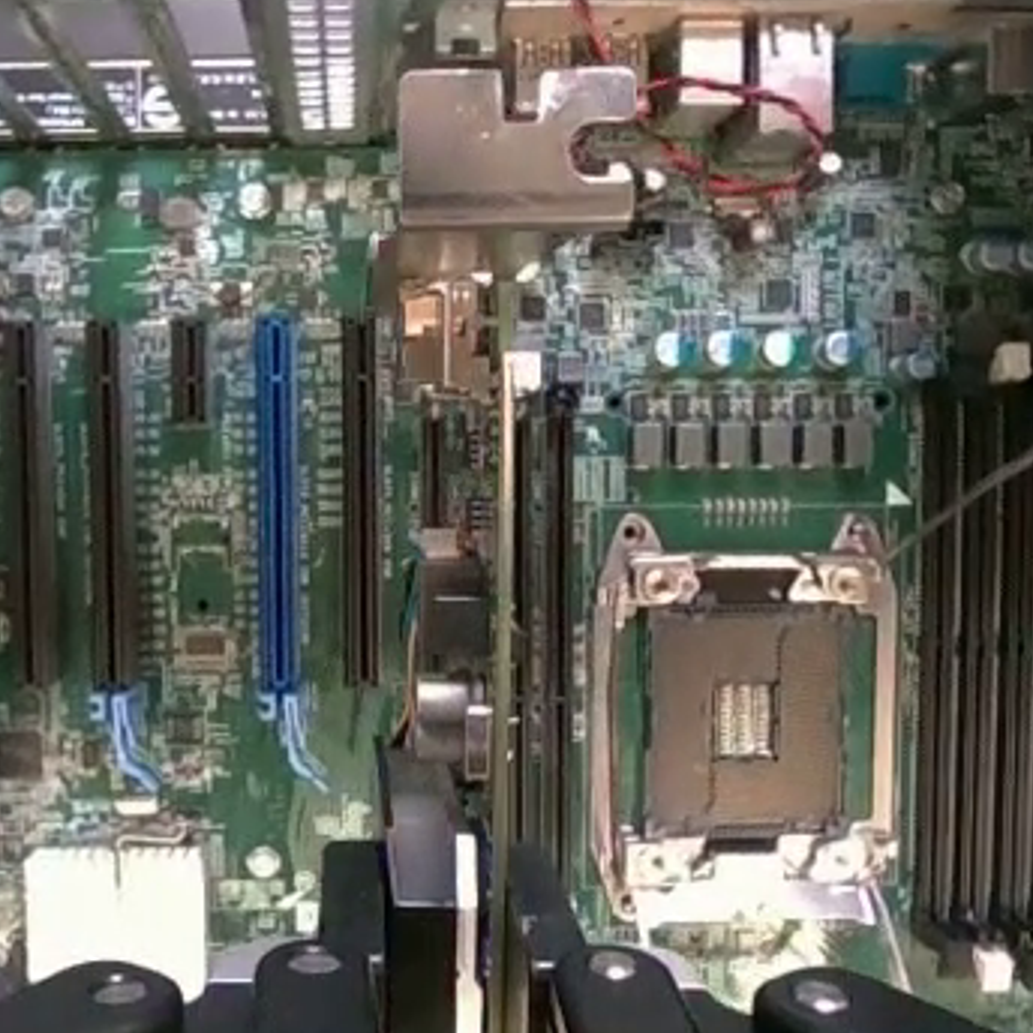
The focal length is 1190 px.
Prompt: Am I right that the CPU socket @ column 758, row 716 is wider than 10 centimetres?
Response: nope

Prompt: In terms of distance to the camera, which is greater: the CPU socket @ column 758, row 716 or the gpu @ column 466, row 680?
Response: the CPU socket

